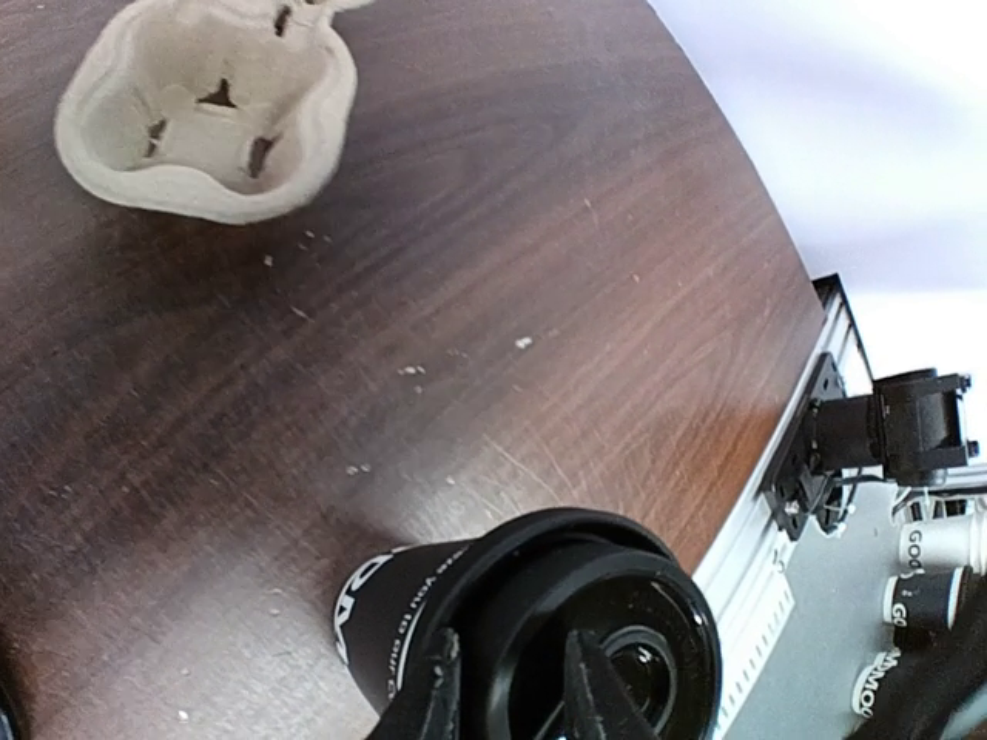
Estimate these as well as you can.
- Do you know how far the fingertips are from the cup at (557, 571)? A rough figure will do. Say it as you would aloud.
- Two centimetres.
